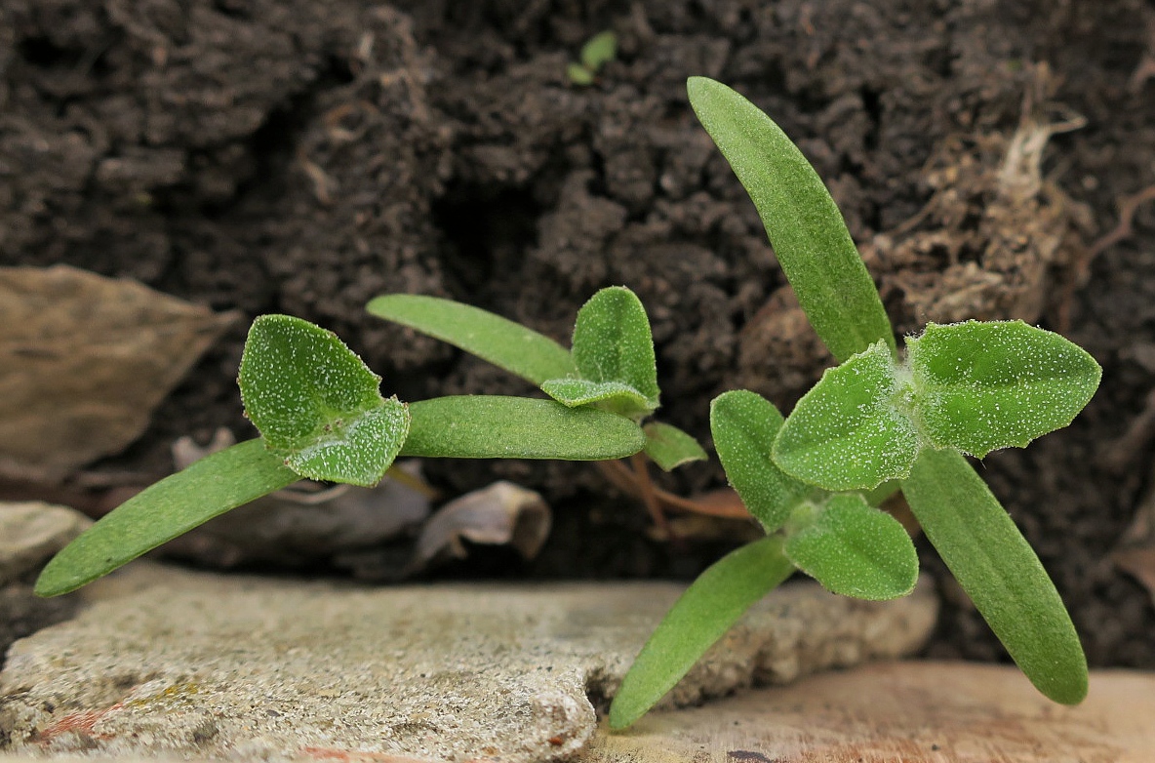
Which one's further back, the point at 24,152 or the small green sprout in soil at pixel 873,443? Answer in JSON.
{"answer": "point at 24,152"}
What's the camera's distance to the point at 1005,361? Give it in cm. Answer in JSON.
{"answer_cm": 8.0}
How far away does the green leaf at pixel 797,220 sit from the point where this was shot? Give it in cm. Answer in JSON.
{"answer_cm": 8.7}
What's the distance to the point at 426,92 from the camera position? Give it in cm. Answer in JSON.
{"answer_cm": 10.8}
